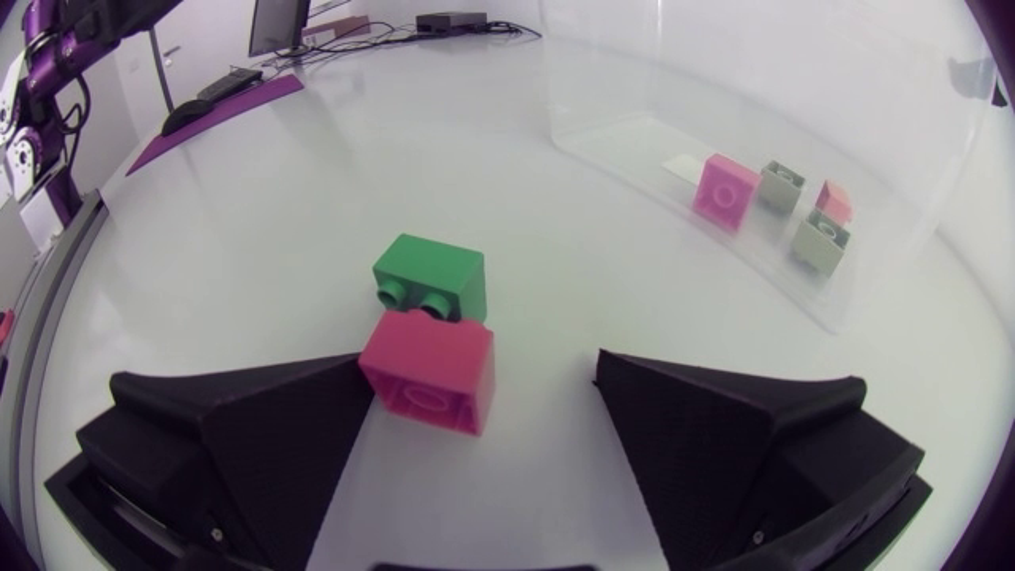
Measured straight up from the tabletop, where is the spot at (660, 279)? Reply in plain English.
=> Its height is 0.0 cm.
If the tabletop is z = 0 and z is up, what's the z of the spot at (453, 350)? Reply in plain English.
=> Its height is 3.2 cm.
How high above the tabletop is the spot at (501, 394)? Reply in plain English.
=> It's 0.0 cm up.
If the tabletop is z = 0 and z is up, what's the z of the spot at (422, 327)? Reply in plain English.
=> Its height is 3.2 cm.
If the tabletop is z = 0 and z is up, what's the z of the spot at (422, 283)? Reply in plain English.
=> It's 3.1 cm up.
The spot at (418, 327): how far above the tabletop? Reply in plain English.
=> It's 3.2 cm up.
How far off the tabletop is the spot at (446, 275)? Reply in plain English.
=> It's 3.1 cm up.
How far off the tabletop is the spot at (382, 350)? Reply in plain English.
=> Its height is 3.1 cm.
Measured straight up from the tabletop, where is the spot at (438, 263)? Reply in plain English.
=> Its height is 3.1 cm.
